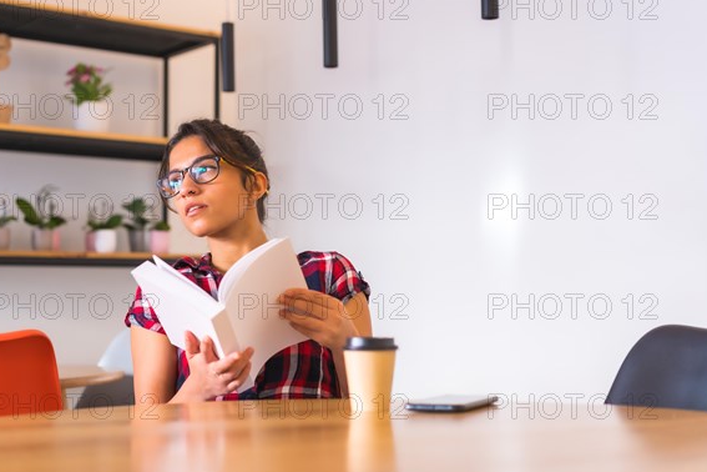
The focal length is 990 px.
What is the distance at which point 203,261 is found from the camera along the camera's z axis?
1.99 m

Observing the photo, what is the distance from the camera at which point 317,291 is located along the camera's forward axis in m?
1.86

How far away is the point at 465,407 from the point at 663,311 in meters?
1.82

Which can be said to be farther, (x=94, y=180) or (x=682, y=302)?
(x=94, y=180)

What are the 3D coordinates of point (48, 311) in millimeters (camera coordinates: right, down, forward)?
(-1278, 316, 4168)

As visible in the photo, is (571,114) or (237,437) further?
(571,114)

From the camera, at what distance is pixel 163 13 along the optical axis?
4539mm

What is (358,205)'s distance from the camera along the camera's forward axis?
4008 mm

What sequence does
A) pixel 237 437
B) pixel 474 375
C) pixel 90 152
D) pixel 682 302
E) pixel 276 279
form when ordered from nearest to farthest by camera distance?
pixel 237 437
pixel 276 279
pixel 682 302
pixel 474 375
pixel 90 152

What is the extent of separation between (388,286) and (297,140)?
83 centimetres

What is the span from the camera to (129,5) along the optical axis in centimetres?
440

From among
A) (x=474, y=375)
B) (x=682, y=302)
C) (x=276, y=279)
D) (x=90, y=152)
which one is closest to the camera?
(x=276, y=279)

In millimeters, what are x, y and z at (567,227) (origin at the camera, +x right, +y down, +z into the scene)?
(711, -27, 3290)

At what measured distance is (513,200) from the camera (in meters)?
3.44

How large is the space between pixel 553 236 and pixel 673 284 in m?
0.46

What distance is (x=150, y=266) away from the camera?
1632mm

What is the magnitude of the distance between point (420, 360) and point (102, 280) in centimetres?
148

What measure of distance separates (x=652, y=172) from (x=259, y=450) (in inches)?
92.3

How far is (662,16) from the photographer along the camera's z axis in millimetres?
3087

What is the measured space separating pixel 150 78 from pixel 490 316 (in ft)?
6.56

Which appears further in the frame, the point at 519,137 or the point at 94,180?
the point at 94,180

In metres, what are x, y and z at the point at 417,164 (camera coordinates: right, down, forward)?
(0.24, -0.27, 3.79)

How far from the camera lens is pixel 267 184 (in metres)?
2.10
